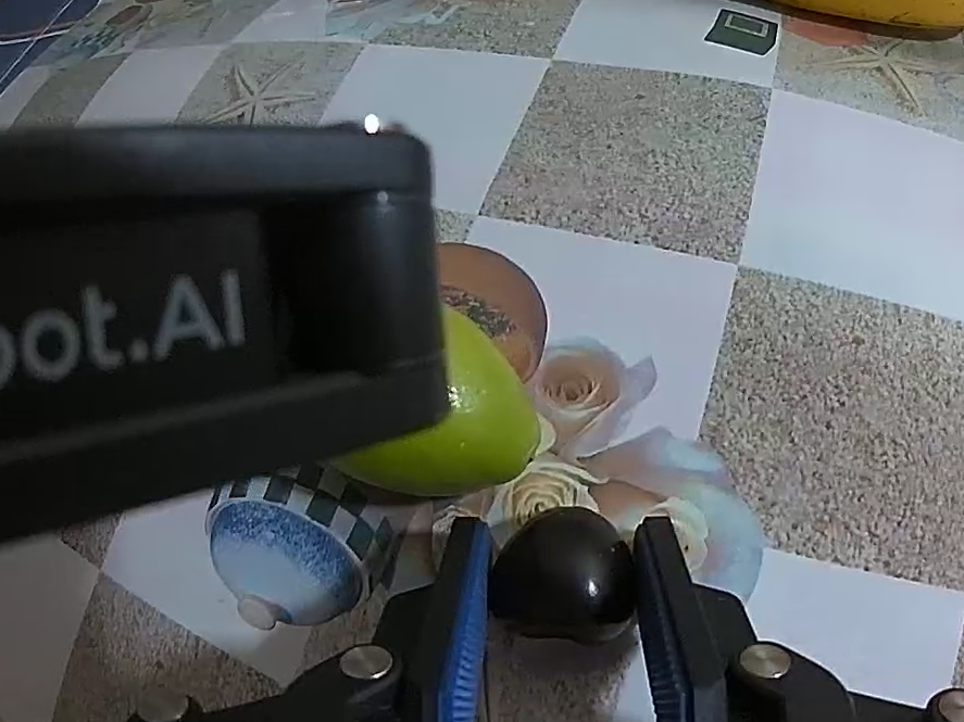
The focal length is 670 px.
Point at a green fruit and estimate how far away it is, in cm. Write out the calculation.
Pixel: (488, 435)
Endpoints: (408, 493), (504, 359)
Apparent span = √((504 - 408)² + (493 - 359)²) = 165 px
True span ≈ 3.1 cm
Depth = focal length × true span / apparent span = 670 × 3.1 / 165 = 12.6 cm
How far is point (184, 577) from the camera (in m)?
0.14
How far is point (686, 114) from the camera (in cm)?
17.1
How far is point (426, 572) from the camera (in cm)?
13.3
